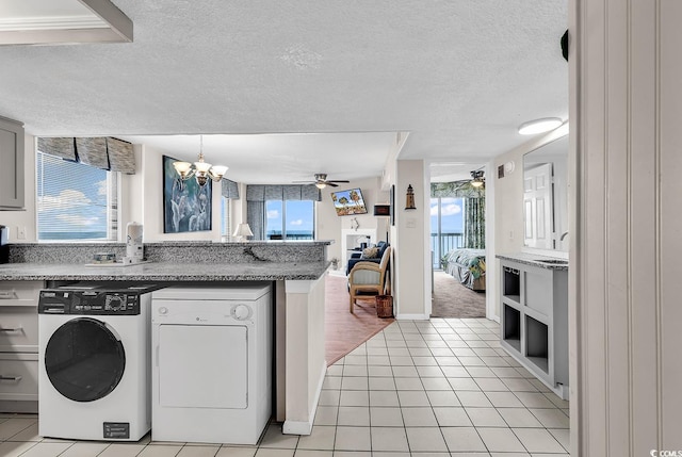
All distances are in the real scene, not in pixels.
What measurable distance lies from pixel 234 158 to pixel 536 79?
4.92m

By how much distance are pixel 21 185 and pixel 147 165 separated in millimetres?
2070

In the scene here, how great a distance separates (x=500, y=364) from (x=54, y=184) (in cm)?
480

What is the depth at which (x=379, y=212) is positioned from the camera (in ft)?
22.8

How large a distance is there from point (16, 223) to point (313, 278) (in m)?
2.96

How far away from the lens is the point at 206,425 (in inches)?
76.6

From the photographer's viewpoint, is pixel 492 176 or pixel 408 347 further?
pixel 492 176

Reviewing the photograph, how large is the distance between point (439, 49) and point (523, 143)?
2466 millimetres

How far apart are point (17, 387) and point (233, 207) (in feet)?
23.1

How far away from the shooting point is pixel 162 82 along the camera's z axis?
7.31ft

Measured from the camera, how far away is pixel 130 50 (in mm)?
1829

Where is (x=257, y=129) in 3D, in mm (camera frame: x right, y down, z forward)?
(-783, -927, 3258)

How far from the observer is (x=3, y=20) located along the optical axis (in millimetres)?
1592

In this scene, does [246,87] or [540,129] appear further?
[540,129]

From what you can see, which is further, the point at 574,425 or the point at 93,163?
the point at 93,163

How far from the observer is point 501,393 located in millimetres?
2549

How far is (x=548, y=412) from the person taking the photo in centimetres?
229

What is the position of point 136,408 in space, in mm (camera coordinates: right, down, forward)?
(-1145, 1010, 1953)

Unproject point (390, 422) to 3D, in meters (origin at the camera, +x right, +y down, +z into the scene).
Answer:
(0.31, 1.22, 2.20)

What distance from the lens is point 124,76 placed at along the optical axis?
7.00 ft

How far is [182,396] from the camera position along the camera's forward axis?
1.95 metres

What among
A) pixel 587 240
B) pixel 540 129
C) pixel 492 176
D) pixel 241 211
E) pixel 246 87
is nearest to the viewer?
pixel 587 240

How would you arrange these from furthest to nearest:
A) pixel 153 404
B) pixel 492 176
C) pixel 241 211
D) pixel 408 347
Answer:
pixel 241 211 > pixel 492 176 > pixel 408 347 > pixel 153 404
